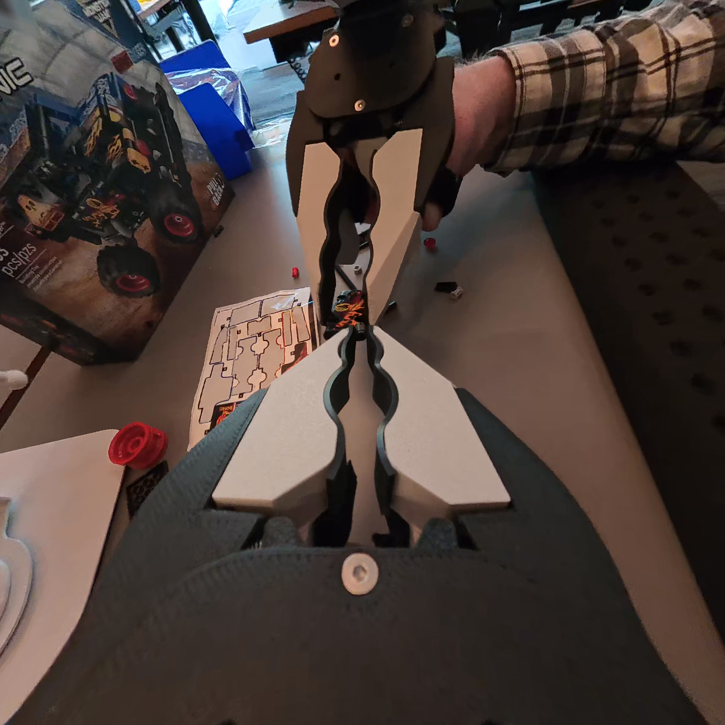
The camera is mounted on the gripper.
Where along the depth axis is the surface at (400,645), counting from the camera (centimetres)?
4.2 cm
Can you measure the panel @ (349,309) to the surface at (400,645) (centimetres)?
16.0 cm
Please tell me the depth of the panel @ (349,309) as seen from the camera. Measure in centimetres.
18.4 cm
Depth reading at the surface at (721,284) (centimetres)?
17.6 cm
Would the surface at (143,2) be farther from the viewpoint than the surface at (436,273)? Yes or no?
Yes
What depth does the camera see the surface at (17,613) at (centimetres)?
18.5 cm
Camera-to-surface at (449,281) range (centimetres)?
25.1 cm
